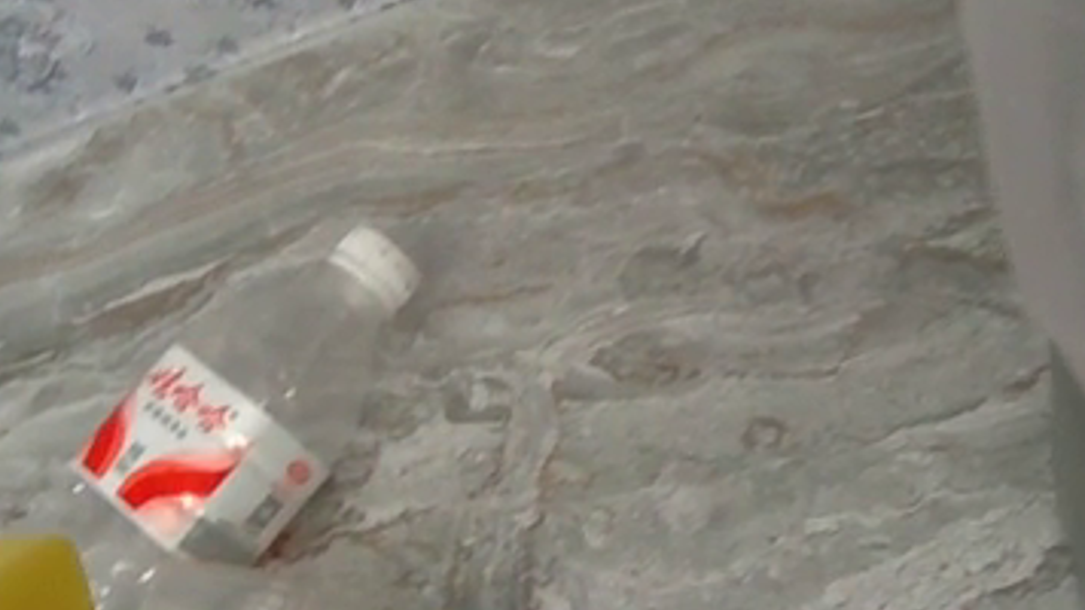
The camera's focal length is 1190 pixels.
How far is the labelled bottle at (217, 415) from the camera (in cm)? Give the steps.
Real size: about 6.7 cm
Endpoints: (156, 360), (309, 496)
Size in pixels = sqrt((309 - 156)^2 + (496 - 360)^2) = 205 px
Distance = focal length * real size / size in pixels = 1190 * 6.7 / 205 = 38.9 cm
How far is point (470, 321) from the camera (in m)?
0.45
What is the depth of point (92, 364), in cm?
47.4
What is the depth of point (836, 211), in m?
0.44
